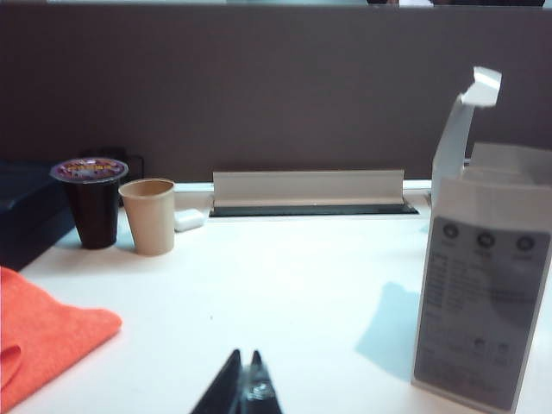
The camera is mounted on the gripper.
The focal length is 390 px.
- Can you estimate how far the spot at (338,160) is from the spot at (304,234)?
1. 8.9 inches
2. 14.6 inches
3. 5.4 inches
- 1
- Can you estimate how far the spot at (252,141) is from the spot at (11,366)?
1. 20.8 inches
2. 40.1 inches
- 1
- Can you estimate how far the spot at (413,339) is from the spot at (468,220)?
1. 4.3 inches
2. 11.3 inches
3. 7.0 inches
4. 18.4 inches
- 3
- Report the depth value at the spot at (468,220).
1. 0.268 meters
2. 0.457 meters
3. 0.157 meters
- 1
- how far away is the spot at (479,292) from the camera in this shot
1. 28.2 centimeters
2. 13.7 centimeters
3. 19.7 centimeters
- 1
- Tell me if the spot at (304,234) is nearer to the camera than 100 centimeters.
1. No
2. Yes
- 2
